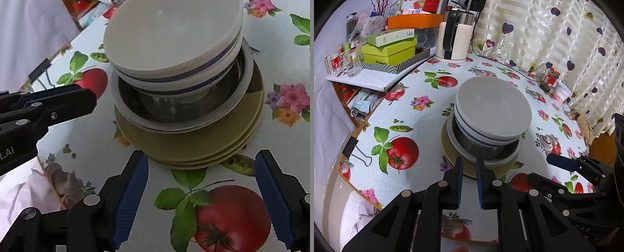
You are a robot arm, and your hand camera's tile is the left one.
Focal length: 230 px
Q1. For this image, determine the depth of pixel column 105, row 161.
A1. Its depth is about 24.1cm.

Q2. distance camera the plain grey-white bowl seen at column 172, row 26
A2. The depth is 16.9cm.

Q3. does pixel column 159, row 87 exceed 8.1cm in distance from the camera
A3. yes

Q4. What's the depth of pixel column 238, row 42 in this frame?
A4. Its depth is about 13.9cm.

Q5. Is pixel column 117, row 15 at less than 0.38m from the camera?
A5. yes

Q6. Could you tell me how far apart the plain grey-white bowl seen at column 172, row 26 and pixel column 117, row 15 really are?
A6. Straight line: 5.1cm.

